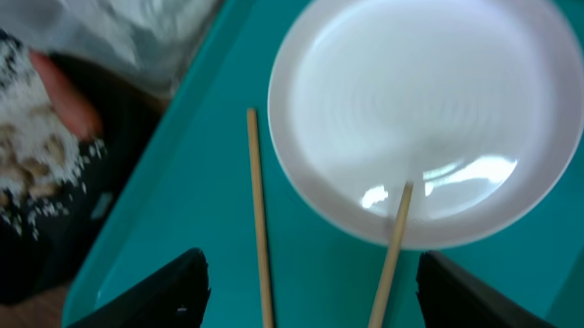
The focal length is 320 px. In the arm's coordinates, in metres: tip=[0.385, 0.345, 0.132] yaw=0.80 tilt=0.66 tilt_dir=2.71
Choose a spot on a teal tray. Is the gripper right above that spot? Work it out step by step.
Teal tray: pixel (552, 260)
Going straight down, the gripper lands at: (355, 239)
Offset right in the image ≈ 0.111 m
Offset up in the image ≈ -0.011 m
Image right, in the arm's axes = (cos(yaw), sin(yaw)) = (cos(0.80), sin(0.80)) = (0.697, 0.717)
Image up, in the arm's axes = (-sin(yaw), cos(yaw)) = (-0.717, 0.697)
Move = offset right × image right + offset up × image up = 0.111 × (0.697, 0.717) + (-0.011) × (-0.717, 0.697) = (0.085, 0.072) m
Target = tip + move = (0.385, 0.345) + (0.085, 0.072) = (0.470, 0.417) m
Distance to move = √(0.085² + 0.072²) = 0.111 m
Lined up (within 0.02 m)? 0.111 ≥ 0.02, so no
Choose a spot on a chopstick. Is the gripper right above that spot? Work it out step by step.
Chopstick: pixel (252, 124)
Going straight down, the gripper lands at: (355, 239)
Offset right in the image ≈ -0.077 m
Offset up in the image ≈ 0.080 m
Image right, in the arm's axes = (cos(yaw), sin(yaw)) = (cos(0.80), sin(0.80)) = (0.697, 0.717)
Image up, in the arm's axes = (-sin(yaw), cos(yaw)) = (-0.717, 0.697)
Move = offset right × image right + offset up × image up = -0.077 × (0.697, 0.717) + 0.080 × (-0.717, 0.697) = (-0.111, 0.001) m
Target = tip + move = (0.385, 0.345) + (-0.111, 0.001) = (0.274, 0.346) m
Distance to move = √((-0.111)² + 0.001²) = 0.111 m
Lined up (within 0.02 m)? 0.111 ≥ 0.02, so no
